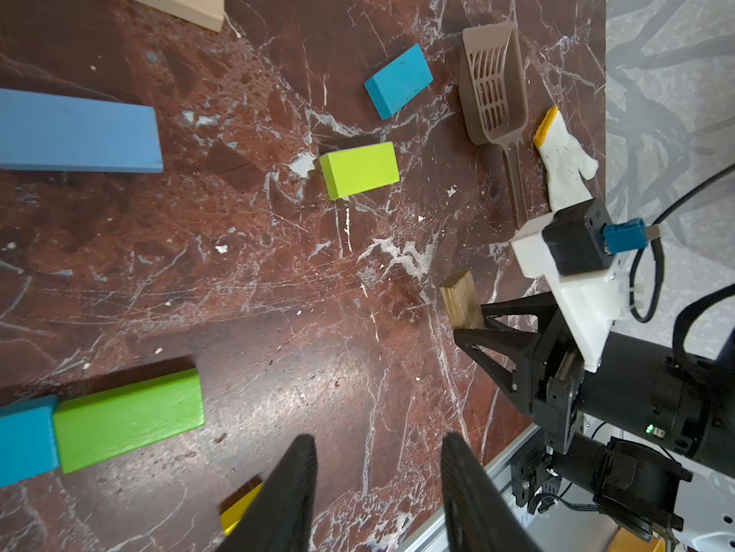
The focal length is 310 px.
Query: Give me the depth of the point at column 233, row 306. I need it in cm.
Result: The point at column 233, row 306 sits about 20.3 centimetres away.
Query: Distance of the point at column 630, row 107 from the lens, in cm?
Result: It's about 54.7 centimetres away.
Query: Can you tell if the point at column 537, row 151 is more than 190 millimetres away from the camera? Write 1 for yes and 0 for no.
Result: 1
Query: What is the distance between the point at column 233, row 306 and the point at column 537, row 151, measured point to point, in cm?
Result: It's about 40.4 centimetres.
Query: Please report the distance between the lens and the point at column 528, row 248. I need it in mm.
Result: Somewhere near 186 millimetres.
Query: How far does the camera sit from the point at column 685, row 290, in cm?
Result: Roughly 53.3 centimetres.
